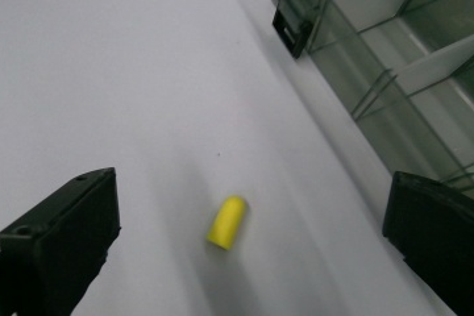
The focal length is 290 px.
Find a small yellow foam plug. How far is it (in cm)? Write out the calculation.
Pixel: (221, 235)
Edge pixels: (217, 246), (238, 196)
Size in pixels = √((238 − 217)² + (246 − 196)²) = 54 px
Real size ≈ 2.5 cm
Distance from the camera = focal length × real size ÷ size in pixels = 290 × 2.5 ÷ 54 = 13.4 cm
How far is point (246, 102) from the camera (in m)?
0.16
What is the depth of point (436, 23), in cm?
15.3
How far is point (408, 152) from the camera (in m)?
0.12
